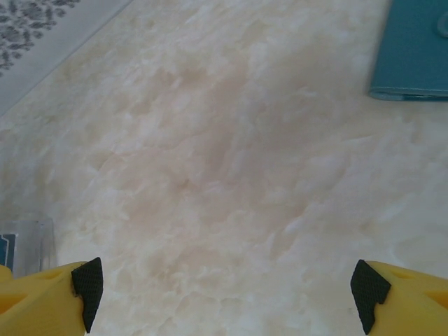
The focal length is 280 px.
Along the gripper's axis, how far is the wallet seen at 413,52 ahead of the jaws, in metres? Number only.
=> 0.148
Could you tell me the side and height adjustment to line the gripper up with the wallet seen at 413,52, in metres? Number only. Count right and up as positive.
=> (+0.139, +0.064)
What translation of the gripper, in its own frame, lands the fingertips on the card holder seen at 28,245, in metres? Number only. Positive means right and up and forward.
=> (-0.263, -0.177, +0.219)
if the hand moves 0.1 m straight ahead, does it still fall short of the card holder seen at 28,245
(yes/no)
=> yes
